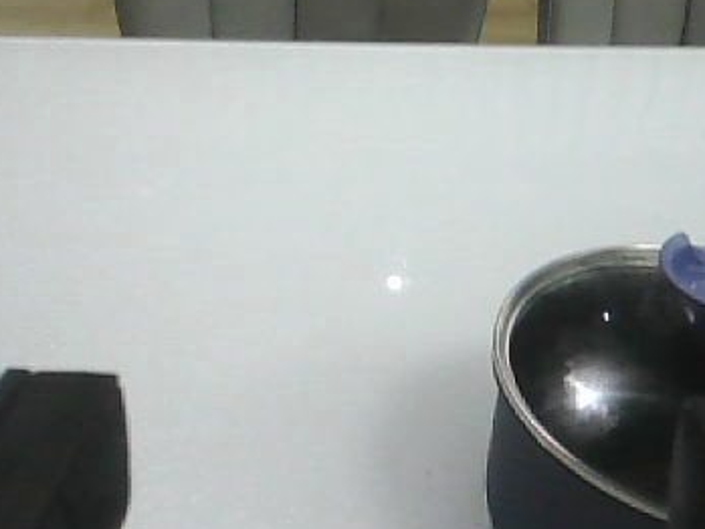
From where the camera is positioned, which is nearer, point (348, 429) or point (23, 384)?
point (23, 384)

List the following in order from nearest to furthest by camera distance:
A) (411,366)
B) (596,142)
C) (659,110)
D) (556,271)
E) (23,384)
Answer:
1. (23,384)
2. (556,271)
3. (411,366)
4. (596,142)
5. (659,110)

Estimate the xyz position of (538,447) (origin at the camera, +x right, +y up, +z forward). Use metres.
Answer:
(0.067, -0.065, 0.355)

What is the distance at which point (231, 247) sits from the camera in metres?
0.60

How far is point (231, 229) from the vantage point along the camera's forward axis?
2.022 feet

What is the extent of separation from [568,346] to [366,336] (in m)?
0.16

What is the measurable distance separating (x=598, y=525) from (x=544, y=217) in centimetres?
32.5

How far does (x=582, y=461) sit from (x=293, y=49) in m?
0.58

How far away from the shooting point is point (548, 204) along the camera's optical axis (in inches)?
25.84

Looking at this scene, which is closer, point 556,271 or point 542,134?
point 556,271

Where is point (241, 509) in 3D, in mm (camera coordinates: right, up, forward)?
(-47, -105, 436)

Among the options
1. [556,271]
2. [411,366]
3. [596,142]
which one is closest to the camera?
[556,271]

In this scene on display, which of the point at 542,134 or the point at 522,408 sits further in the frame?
the point at 542,134

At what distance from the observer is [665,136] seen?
2.450ft

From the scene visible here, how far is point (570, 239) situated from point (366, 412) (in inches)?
8.26

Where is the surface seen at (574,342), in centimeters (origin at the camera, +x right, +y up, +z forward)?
(8.9, -3.1, 39.5)

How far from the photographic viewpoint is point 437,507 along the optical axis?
43.8 cm

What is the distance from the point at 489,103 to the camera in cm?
77.9

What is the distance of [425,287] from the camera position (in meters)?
0.57

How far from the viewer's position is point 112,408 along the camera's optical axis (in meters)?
0.11

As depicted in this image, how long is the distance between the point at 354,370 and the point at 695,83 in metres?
0.48

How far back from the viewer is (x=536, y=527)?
38.1 cm

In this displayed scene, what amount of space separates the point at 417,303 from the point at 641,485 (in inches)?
9.45
